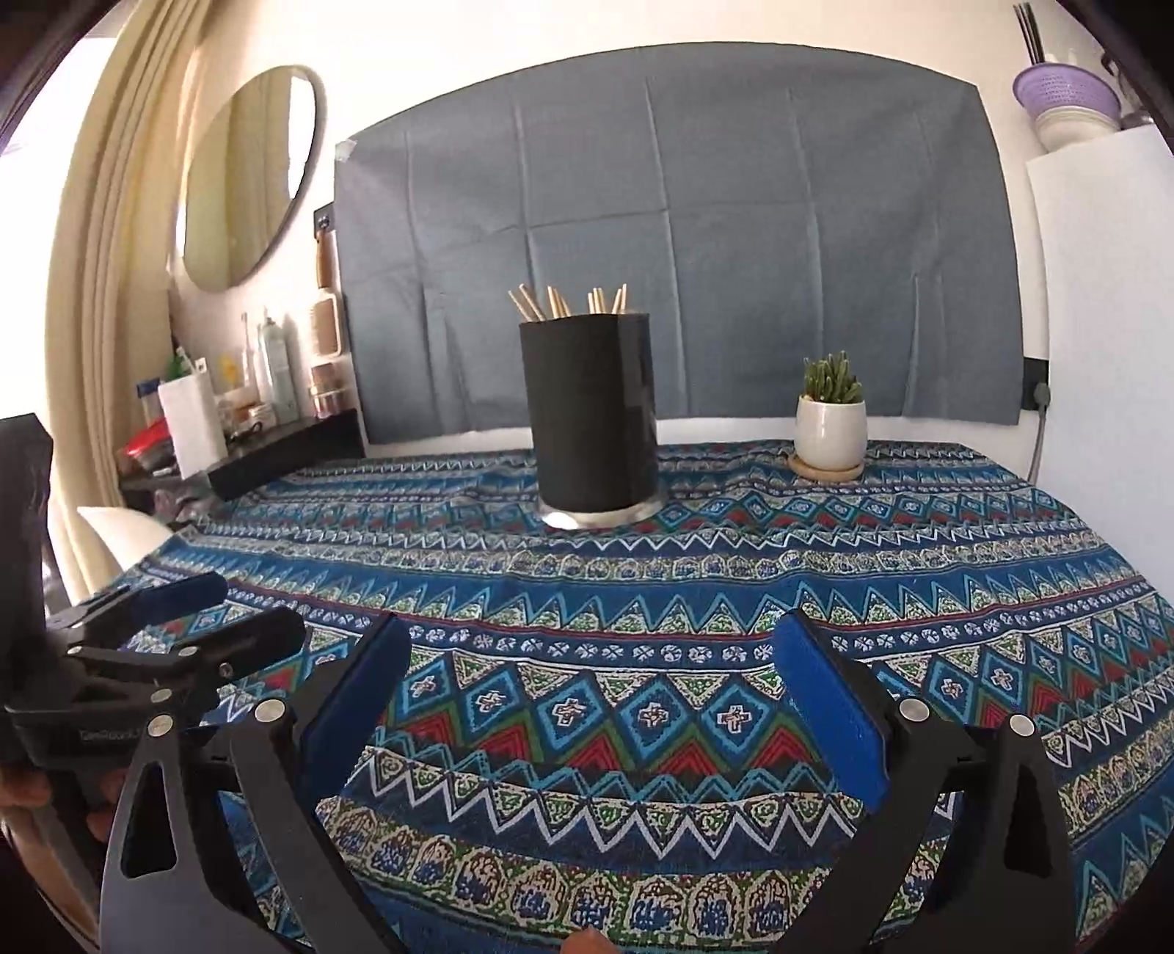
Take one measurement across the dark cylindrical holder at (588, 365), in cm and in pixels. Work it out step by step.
Real size ≈ 9.9 cm
Opposite edges: (531, 425), (654, 415)
Size in the image = √((654 - 531)² + (425 - 415)²) = 123 px
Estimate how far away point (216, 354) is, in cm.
80.1
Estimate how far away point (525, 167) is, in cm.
54.9
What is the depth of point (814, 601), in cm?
23.0
